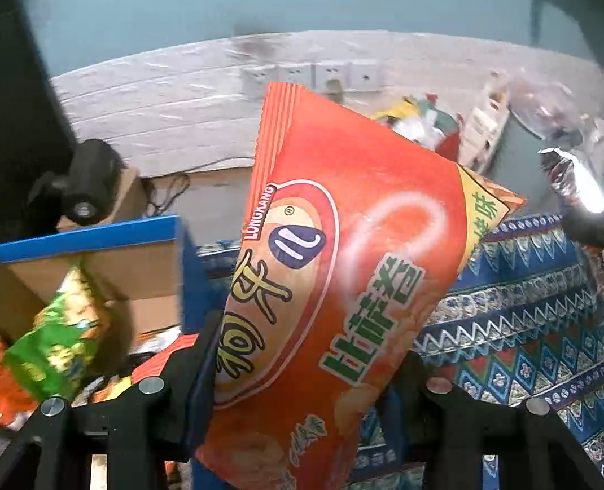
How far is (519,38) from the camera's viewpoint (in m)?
0.662

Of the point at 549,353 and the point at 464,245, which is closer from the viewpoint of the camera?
the point at 464,245

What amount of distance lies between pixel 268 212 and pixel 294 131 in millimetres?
31

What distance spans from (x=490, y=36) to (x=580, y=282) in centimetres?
67.9

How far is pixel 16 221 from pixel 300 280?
79.7 cm

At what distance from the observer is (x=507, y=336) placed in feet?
1.000

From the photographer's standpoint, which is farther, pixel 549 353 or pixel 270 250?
pixel 549 353

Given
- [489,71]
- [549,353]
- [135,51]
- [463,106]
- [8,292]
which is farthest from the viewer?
[463,106]

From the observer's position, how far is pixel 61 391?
0.211 m

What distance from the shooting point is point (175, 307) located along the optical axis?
326 millimetres

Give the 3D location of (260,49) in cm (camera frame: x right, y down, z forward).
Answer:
(-9.2, -44.2, 69.3)

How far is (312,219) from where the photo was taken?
0.096 meters

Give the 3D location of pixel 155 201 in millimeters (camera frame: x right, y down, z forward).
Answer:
(-422, -124, 930)

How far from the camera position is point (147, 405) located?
0.068m

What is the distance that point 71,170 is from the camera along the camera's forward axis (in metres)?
0.720

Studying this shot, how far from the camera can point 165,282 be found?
31.1 centimetres

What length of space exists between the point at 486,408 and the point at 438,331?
0.844ft

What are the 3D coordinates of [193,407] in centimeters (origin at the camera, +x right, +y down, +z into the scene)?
(-2.6, 4.0, 7.4)

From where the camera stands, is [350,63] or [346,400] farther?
[350,63]

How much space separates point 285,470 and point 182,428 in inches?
1.79

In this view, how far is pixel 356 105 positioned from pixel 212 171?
443 millimetres

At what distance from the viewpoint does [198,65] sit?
70.1 cm

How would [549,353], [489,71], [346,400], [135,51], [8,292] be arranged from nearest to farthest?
[346,400] → [8,292] → [549,353] → [135,51] → [489,71]
